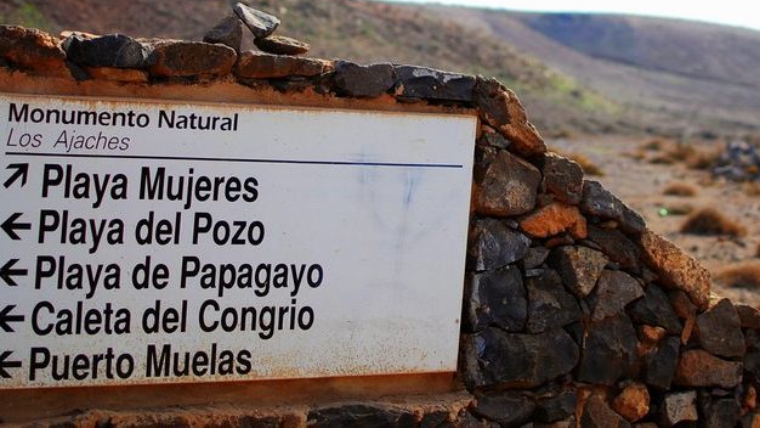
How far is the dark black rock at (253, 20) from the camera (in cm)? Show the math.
Opposite edges: (233, 6), (280, 25)
Real size ≈ 25.4 cm
Size in pixels = √((280 - 233)² + (25 - 6)²) = 51 px
Focal length ≈ 1120 px
Depth = focal length · real size / size in pixels = 1120 · 25.4 / 51 = 557.8 cm
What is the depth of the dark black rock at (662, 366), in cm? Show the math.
Opposite edges: (667, 336), (656, 388)
Real size ≈ 29.5 cm
Size in pixels = √((667 - 656)² + (388 - 336)²) = 53 px
Depth = focal length · real size / size in pixels = 1120 · 29.5 / 53 = 623.4 cm
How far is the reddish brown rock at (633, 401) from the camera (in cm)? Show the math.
Opposite edges: (630, 382), (630, 421)
Real size ≈ 22.0 cm
Size in pixels = 421 - 382 = 39 px
Depth = focal length · real size / size in pixels = 1120 · 22.0 / 39 = 631.8 cm
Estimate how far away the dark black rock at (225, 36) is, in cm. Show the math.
Opposite edges: (202, 38), (243, 38)
Real size ≈ 19.8 cm
Size in pixels = 243 - 202 = 41 px
Depth = focal length · real size / size in pixels = 1120 · 19.8 / 41 = 540.9 cm
